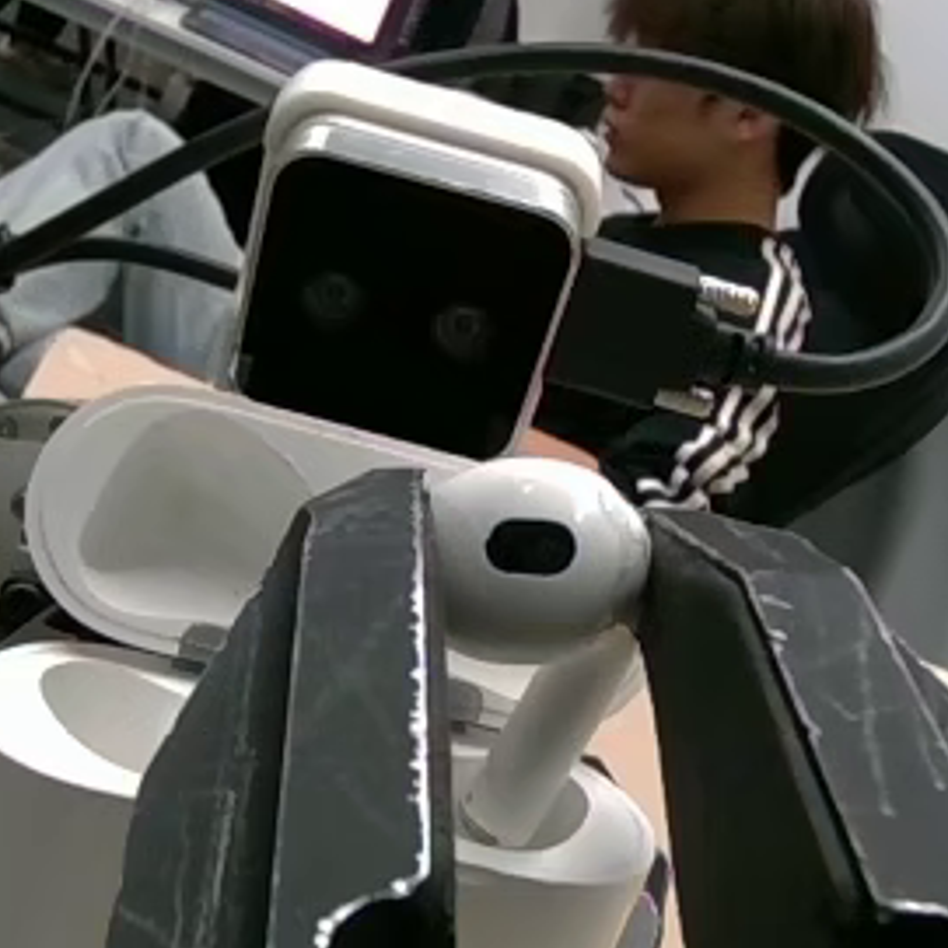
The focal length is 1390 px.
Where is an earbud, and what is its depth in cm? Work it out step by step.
Location: (540, 543)
Edges: (531, 460), (556, 651)
Apparent size = √((556 − 531)² + (651 − 460)²) = 193 px
Actual size ≈ 1.4 cm
Distance from the camera = focal length × actual size ÷ apparent size = 1390 × 1.4 ÷ 193 = 10.1 cm
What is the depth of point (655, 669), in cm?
9.5
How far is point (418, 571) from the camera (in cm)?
8.0
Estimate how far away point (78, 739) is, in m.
0.141
